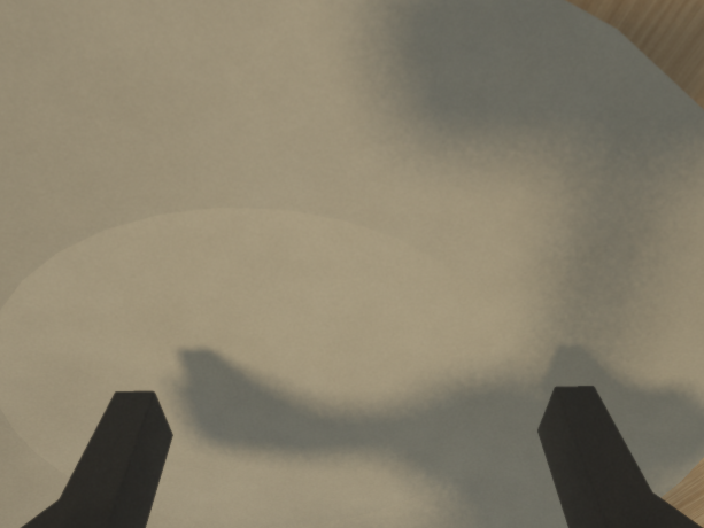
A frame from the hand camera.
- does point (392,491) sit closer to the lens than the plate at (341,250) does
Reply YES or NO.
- NO
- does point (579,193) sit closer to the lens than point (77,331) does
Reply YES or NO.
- YES
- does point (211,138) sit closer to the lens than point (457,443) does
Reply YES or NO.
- YES
